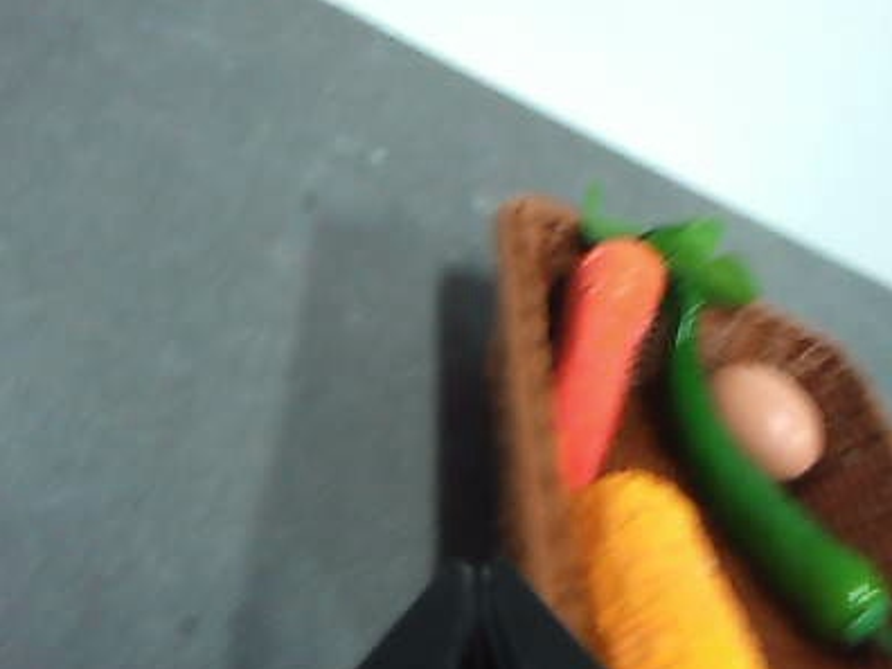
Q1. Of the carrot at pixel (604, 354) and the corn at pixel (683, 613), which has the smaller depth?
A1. the corn

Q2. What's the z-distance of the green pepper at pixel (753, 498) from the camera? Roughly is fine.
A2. approximately 16 inches

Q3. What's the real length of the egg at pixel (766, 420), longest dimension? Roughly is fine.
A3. approximately 2 inches

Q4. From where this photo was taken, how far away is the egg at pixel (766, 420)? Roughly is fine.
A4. approximately 17 inches

